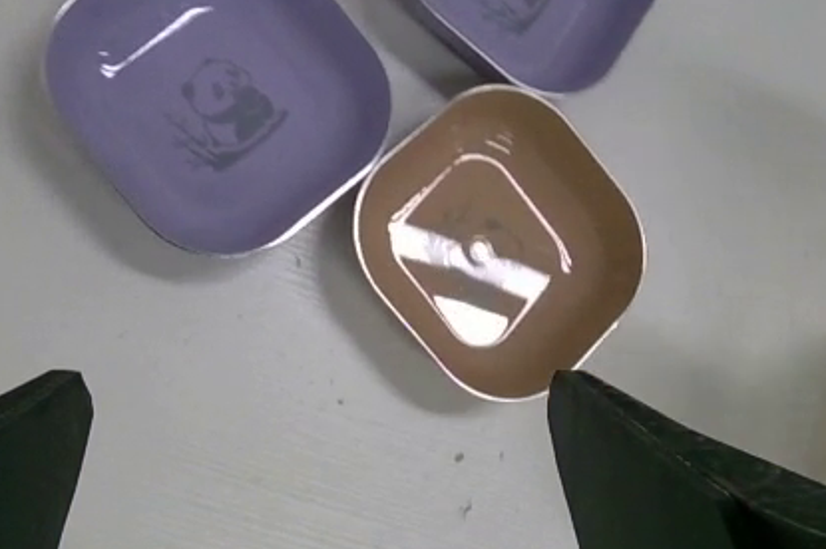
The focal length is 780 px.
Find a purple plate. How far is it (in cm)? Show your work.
Position in the image: (227, 96)
Edges: (106, 172), (334, 2)
Span in the image = √((334 - 106)² + (172 - 2)²) = 284 px
Physical span ≈ 13.8 cm
Depth = focal length · physical span / span in the image = 780 · 13.8 / 284 = 37.9 cm
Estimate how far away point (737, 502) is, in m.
0.08
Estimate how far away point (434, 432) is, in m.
0.40
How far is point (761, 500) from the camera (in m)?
0.08
